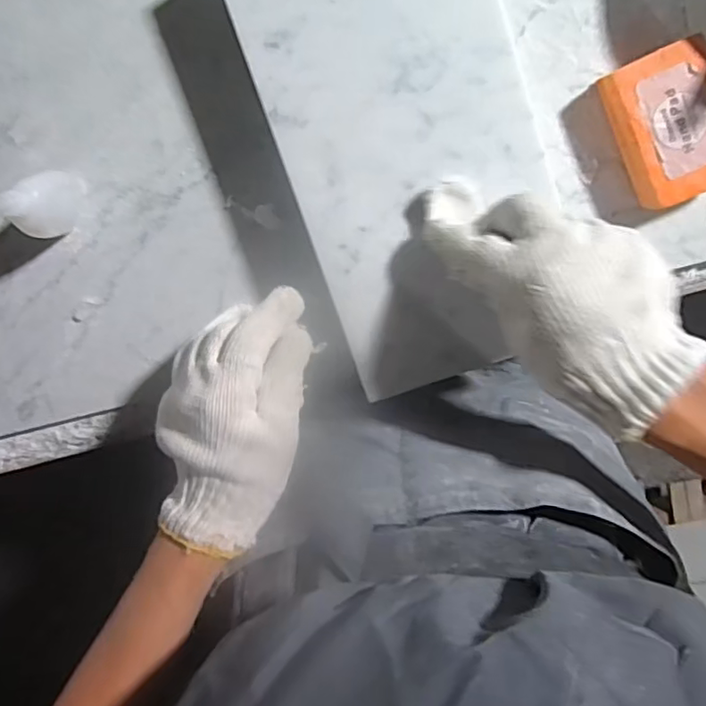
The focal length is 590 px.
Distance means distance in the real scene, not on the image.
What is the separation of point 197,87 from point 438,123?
0.17 meters

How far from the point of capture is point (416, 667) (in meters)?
0.21

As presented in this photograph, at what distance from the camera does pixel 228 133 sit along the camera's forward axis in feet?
1.30

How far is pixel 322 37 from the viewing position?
0.34 metres

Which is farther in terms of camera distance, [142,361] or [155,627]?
[142,361]

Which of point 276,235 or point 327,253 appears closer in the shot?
point 327,253

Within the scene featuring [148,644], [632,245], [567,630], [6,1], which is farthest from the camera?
[6,1]

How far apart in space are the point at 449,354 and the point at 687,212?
0.641ft

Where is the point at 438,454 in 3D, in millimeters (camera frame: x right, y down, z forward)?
(50, 59, 358)

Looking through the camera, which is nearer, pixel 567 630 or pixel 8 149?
pixel 567 630

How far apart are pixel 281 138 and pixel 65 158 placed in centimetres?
16.7

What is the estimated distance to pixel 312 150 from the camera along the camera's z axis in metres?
0.35

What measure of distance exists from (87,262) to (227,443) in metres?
0.19

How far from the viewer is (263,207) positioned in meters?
0.41

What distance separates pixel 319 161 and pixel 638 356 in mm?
207

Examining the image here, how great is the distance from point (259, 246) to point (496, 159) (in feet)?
0.56

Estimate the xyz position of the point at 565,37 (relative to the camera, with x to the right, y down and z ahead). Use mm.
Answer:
(139, -208, 383)

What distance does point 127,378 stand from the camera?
0.44 metres

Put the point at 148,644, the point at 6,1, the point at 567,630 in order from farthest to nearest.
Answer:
the point at 6,1, the point at 148,644, the point at 567,630

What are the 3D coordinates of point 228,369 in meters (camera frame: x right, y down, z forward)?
(-0.070, 0.008, 0.330)

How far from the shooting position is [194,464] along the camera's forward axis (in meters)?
0.34

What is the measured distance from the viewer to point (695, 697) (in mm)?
193

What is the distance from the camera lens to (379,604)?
0.857ft
